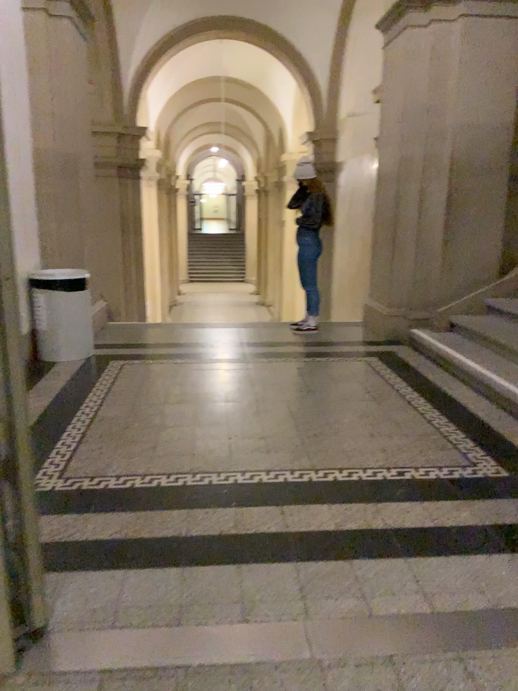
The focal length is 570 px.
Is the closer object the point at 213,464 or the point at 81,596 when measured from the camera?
the point at 81,596

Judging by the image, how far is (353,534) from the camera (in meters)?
2.22

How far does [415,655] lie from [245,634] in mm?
492

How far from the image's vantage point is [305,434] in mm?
3203

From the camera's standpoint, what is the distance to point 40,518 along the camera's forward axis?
2.28 meters

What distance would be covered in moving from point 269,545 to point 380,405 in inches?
69.5

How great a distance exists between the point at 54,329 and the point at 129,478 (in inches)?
94.0

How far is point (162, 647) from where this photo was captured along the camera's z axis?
164 centimetres

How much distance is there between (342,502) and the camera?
2.47 m

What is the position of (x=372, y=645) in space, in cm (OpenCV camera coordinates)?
(33, 89, 166)

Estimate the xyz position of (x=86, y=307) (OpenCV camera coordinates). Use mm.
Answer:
(-1448, -255, 4812)

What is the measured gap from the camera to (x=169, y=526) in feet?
7.44

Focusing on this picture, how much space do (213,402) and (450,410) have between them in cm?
151

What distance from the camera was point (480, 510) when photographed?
2389mm

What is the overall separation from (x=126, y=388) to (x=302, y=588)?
93.6 inches

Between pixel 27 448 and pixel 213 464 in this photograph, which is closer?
pixel 27 448

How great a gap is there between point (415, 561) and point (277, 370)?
8.31ft

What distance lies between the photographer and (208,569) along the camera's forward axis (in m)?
2.00

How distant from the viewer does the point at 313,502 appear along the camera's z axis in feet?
8.10

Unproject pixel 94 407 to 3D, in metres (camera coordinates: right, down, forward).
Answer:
(-1.03, 0.44, 3.60)
